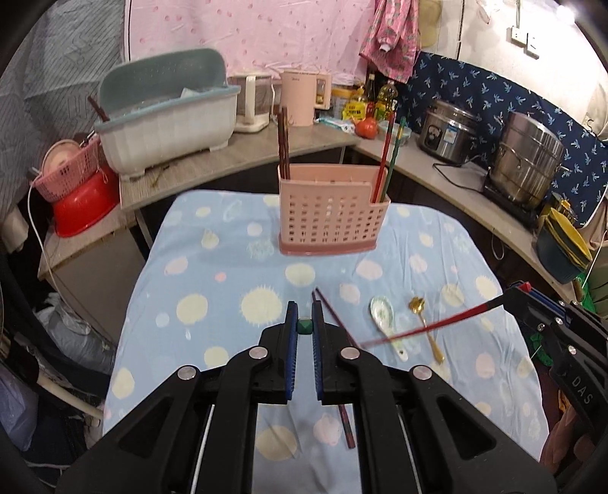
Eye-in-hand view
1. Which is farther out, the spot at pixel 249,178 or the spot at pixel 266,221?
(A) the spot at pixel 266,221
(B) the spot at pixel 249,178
(B) the spot at pixel 249,178
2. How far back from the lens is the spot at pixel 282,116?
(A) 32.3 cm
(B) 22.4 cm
(A) 32.3 cm
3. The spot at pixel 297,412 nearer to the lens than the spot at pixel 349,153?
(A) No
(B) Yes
(B) Yes
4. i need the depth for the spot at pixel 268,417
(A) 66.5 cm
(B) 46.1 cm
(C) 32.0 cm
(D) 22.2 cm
(D) 22.2 cm
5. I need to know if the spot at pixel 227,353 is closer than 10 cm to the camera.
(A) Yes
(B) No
(B) No
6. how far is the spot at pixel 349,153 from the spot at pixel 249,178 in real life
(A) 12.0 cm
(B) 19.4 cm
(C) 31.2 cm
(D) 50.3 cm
(D) 50.3 cm
